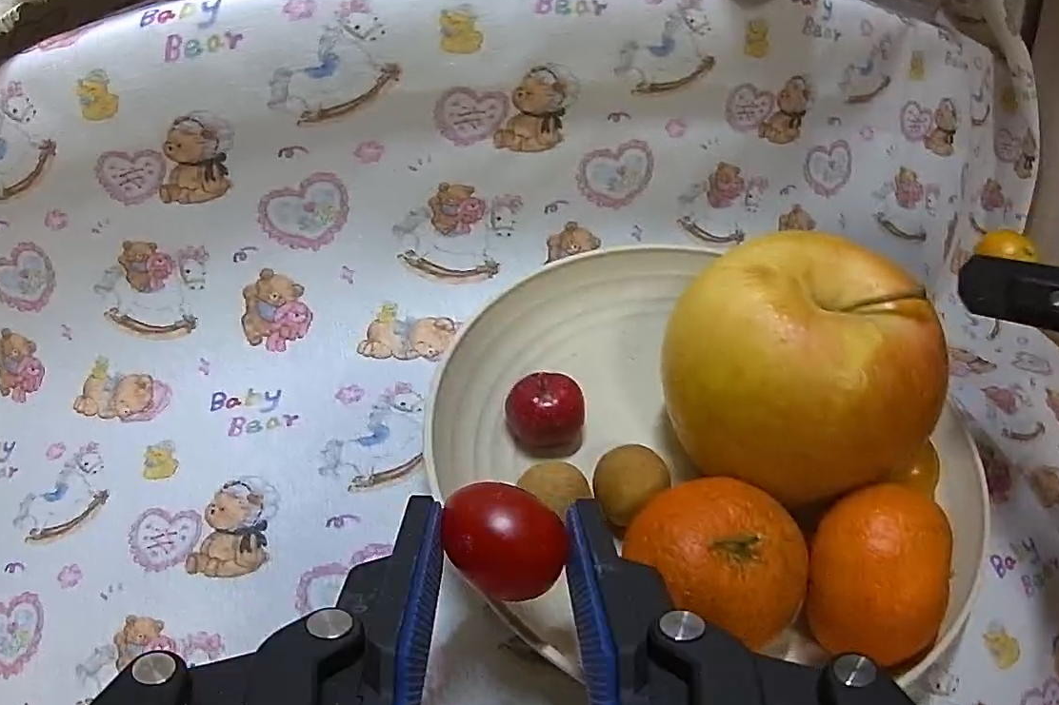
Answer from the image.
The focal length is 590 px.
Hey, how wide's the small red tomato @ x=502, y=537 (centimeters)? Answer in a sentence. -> The small red tomato @ x=502, y=537 is approximately 2.7cm in width.
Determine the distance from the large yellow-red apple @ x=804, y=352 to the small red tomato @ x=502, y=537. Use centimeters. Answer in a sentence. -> Measured in 3D, the distance from the large yellow-red apple @ x=804, y=352 to the small red tomato @ x=502, y=537 is 8.3cm.
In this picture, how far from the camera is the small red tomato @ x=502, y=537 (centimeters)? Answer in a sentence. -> From where the picture was taken, the small red tomato @ x=502, y=537 is about 10.9cm away.
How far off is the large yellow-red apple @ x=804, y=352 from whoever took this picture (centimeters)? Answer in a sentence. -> Measured from the camera, the large yellow-red apple @ x=804, y=352 is 12.7cm away.
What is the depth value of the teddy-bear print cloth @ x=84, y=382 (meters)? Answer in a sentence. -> The teddy-bear print cloth @ x=84, y=382 sits 0.210m from the camera.
